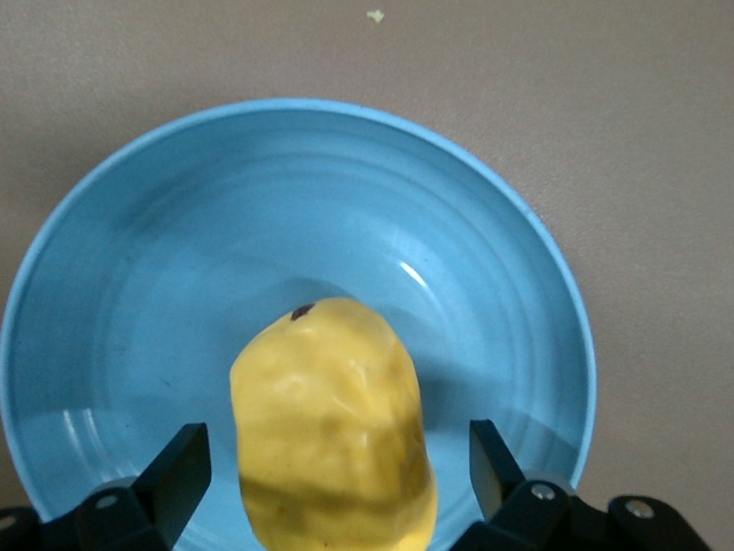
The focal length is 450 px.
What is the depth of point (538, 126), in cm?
15.2
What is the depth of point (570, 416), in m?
0.149
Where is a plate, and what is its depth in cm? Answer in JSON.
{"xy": [138, 230], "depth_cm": 14.8}
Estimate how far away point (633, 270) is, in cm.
16.0
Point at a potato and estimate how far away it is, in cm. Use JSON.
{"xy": [333, 426], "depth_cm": 11.5}
